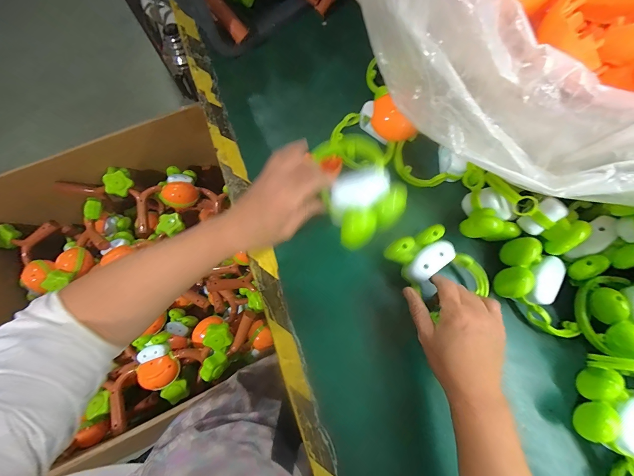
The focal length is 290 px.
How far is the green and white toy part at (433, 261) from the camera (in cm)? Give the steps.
Opposite edges: (431, 225), (486, 297)
Real size: about 11.8 cm
Size in pixels = sqrt((486 - 431)^2 + (297 - 225)^2) = 91 px
Distance from the camera = focal length * real size / size in pixels = 290 * 11.8 / 91 = 37.6 cm
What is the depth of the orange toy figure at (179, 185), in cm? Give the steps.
Opposite edges: (176, 167), (176, 210)
Real size: about 13.2 cm
Size in pixels = 210 - 167 = 43 px
Distance from the camera = focal length * real size / size in pixels = 290 * 13.2 / 43 = 89.0 cm
